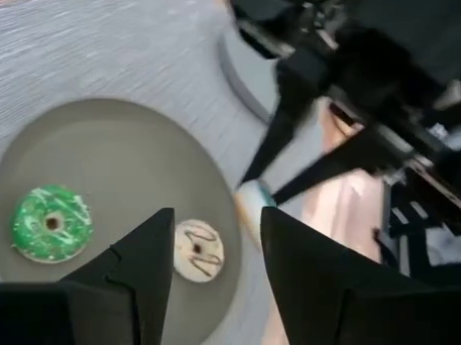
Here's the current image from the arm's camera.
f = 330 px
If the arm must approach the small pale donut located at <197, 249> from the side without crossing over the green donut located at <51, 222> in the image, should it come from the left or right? right
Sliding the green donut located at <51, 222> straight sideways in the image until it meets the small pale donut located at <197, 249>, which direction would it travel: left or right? right
